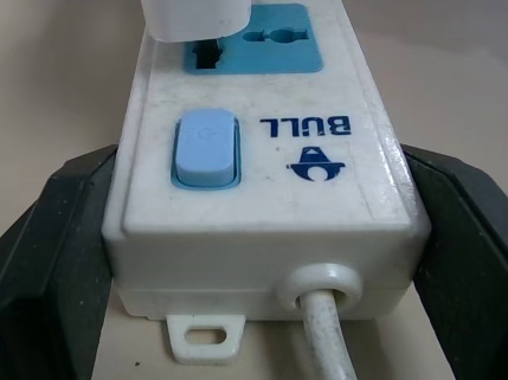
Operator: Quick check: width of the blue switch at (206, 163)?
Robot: 1.1 cm
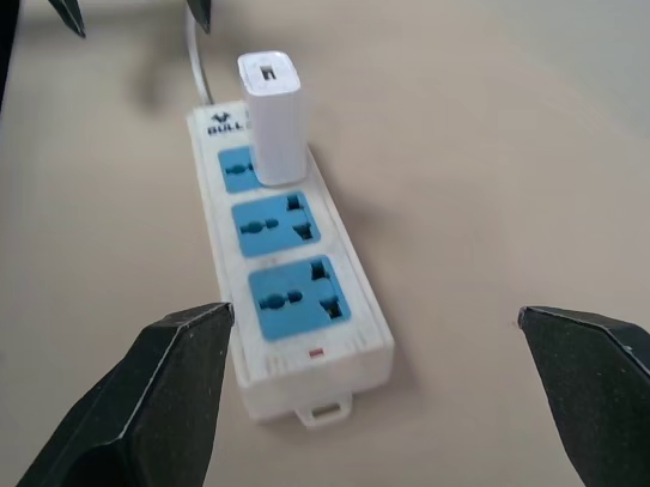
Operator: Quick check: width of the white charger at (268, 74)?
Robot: 2.4 cm
